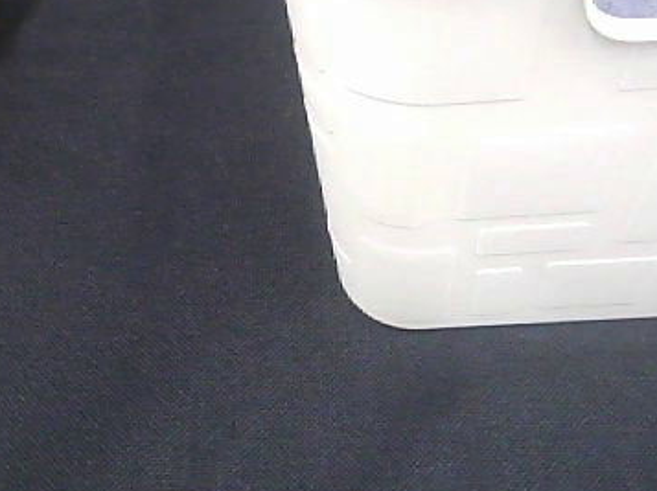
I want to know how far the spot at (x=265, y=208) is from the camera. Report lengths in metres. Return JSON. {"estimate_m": 0.417}
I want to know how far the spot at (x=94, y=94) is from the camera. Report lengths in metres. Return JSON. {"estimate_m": 0.461}
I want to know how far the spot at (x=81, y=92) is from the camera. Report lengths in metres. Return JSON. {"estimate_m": 0.462}
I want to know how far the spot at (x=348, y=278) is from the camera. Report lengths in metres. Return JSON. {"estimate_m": 0.366}
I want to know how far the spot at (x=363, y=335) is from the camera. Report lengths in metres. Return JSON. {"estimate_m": 0.377}
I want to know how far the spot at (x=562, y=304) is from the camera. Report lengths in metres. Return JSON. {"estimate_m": 0.360}
